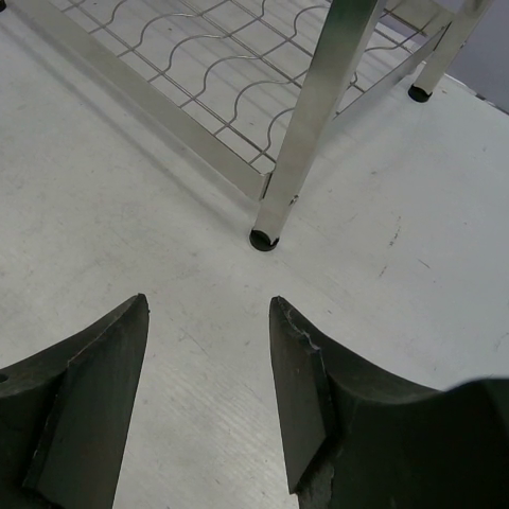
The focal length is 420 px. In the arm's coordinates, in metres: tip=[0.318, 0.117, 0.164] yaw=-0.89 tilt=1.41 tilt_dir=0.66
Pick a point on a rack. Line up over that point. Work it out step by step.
Rack: at (247, 79)
Going straight down, the gripper lands at: (188, 394)
Error right in the image ~ 0.042 m
Error up in the image ~ 0.309 m
Image right, in the arm's axes = (cos(yaw), sin(yaw)) = (cos(-0.89), sin(-0.89)) = (0.629, -0.777)
Image up, in the arm's axes = (-sin(yaw), cos(yaw)) = (0.777, 0.629)
Move = error right * image right + error up * image up = 0.042 * (0.629, -0.777) + 0.309 * (0.777, 0.629) = (0.267, 0.162) m
New position = tip + move = (0.318, 0.117) + (0.267, 0.162) = (0.585, 0.279) m
Length of the move = sqrt(0.267**2 + 0.162**2) = 0.312 m
Lined up before moving (within 0.02 m)? 0.312 >= 0.02, so no
